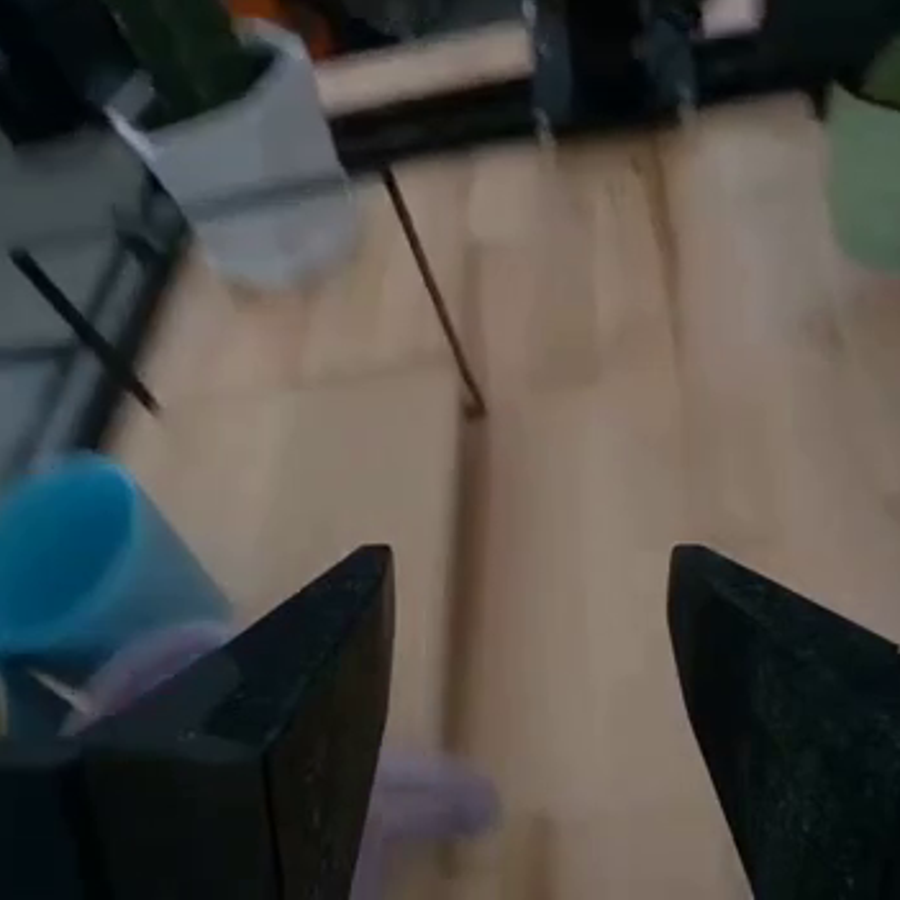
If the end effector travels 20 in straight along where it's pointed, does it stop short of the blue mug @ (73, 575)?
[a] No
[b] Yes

[a]

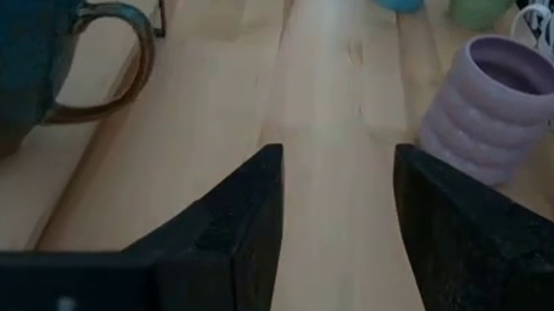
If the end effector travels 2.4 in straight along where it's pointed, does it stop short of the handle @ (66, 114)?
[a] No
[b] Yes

[b]

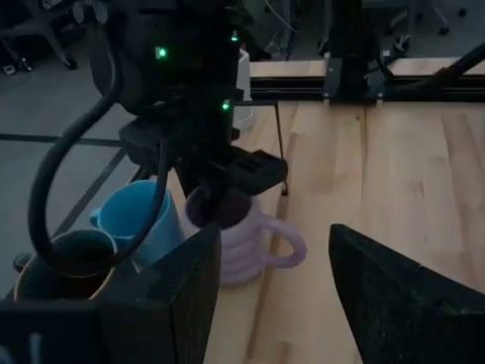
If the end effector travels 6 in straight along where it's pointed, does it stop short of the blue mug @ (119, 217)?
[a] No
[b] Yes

[b]

